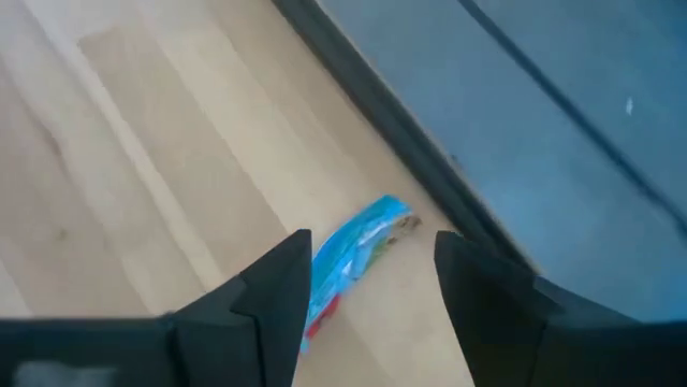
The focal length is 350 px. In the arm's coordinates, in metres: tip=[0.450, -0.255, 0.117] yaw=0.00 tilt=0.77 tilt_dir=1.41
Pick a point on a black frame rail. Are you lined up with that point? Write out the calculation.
Black frame rail: pixel (429, 172)
Where the gripper would land if it went straight down: (337, 292)
Error right in the image ≈ 0.067 m
Error up in the image ≈ 0.086 m
Image right, in the arm's axes = (cos(yaw), sin(yaw)) = (cos(0.00), sin(0.00)) = (1.000, 0.000)
Image up, in the arm's axes = (-sin(yaw), cos(yaw)) = (0.000, 1.000)
Move = error right · image right + error up · image up = 0.067 · (1.000, 0.000) + 0.086 · (0.000, 1.000) = (0.067, 0.086) m
Target = tip + move = (0.450, -0.255) + (0.067, 0.086) = (0.517, -0.169) m
Length of the move = √(0.067² + 0.086²) = 0.109 m
Lined up (within 0.02 m)? 0.109 ≥ 0.02, so no
